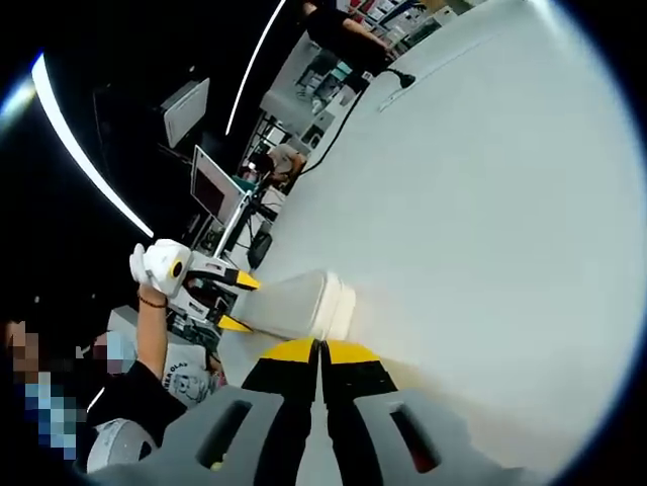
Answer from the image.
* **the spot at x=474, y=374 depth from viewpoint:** 3.2 inches.
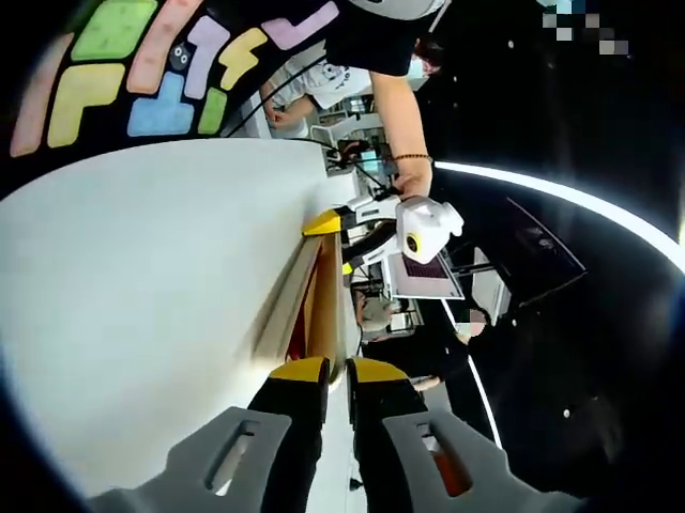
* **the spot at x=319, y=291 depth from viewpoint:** 8.2 inches.
